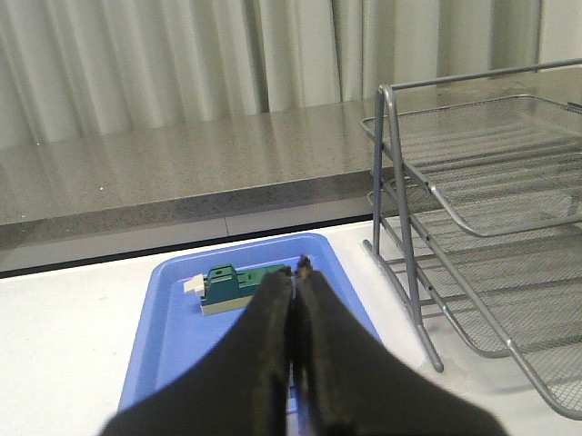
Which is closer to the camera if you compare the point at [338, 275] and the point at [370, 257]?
the point at [338, 275]
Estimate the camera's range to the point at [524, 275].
55.8 centimetres
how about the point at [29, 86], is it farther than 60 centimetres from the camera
yes
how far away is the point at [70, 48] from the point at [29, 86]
15.8 centimetres
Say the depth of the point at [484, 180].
51.5 centimetres
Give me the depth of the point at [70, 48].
121.9 centimetres
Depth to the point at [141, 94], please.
126.7 centimetres
